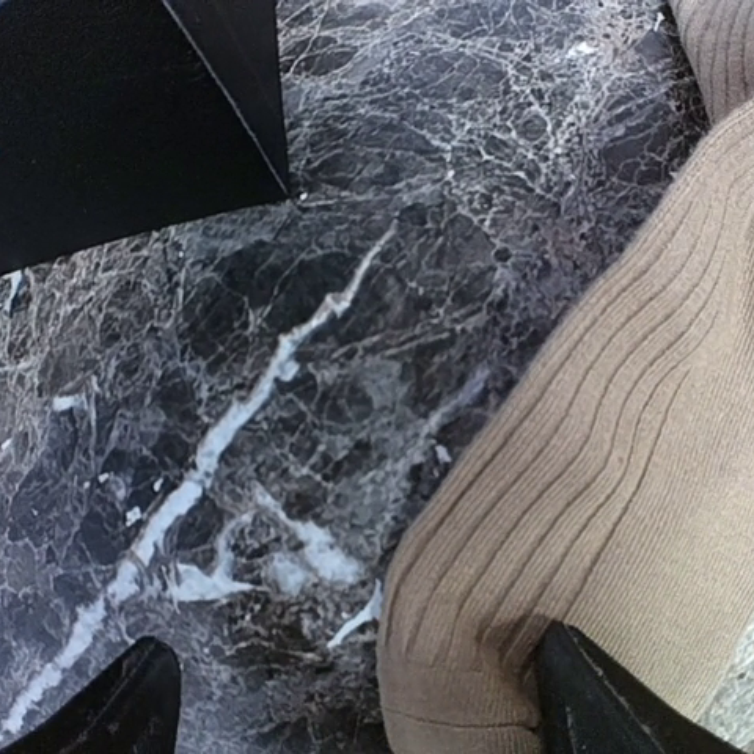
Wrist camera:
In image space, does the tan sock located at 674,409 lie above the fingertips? yes
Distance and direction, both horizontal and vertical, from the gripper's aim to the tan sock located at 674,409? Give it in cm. right 6.2 and up 4.1
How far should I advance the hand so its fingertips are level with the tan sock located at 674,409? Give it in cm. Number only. 2.0
